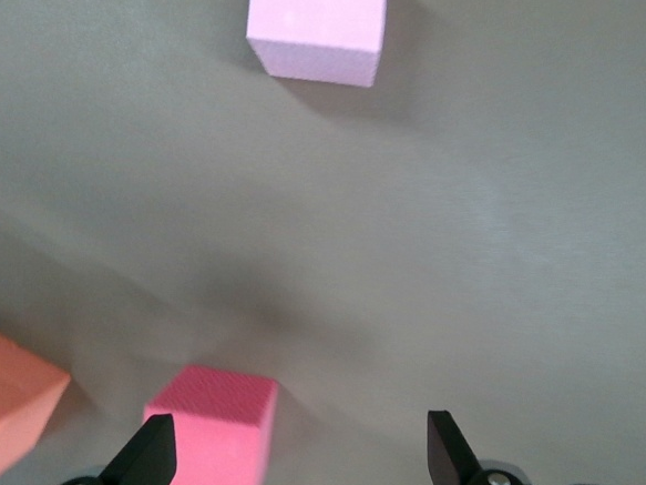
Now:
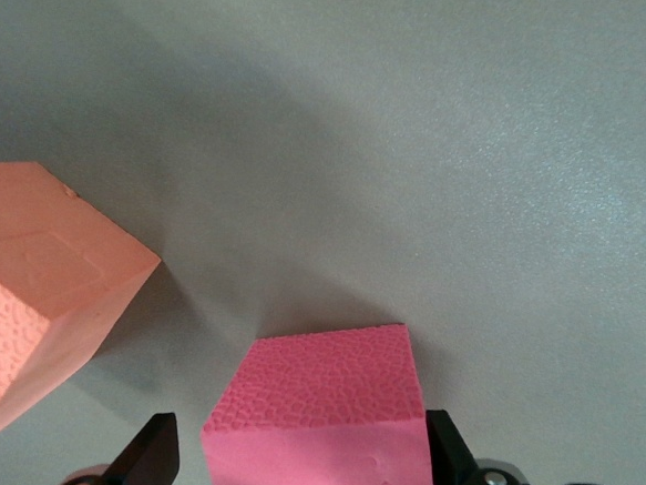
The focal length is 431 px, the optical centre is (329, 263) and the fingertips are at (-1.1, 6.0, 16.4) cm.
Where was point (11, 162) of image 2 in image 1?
out of view
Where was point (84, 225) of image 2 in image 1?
[18, 364]
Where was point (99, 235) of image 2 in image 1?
[25, 368]
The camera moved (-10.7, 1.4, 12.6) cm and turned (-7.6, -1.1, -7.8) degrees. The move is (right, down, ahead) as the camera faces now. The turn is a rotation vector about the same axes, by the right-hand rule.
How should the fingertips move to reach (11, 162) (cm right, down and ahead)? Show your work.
Match in image 1: out of view, so can't triangulate
Depth: about 14.4 cm
Right of the camera: about -10.8 cm
Down from the camera: about -3.4 cm
From the fingertips = (right, down, depth) - fingertips = (-10.8, -3.4, 14.4) - (-1.1, 6.0, 16.4) = (-9.7, -9.4, -2.0) cm
If I closed now, would that point be between the fingertips? no
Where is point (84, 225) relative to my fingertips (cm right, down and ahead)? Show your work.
Match in image 1: (18, 364)
Lens distortion: too large to triangulate
Depth: about 14.4 cm
Right of the camera = (x - centre x) * depth / focal length = (84 - 329) * 14.4 / 431 = -8.2 cm
Down from the camera = (y - centre y) * depth / focal length = (225 - 263) * 14.4 / 431 = -1.3 cm
From the fingertips = (right, down, depth) - fingertips = (-8.2, -1.3, 14.4) - (-1.1, 6.0, 16.4) = (-7.1, -7.3, -2.0) cm
If I closed now, would that point be between the fingertips? no
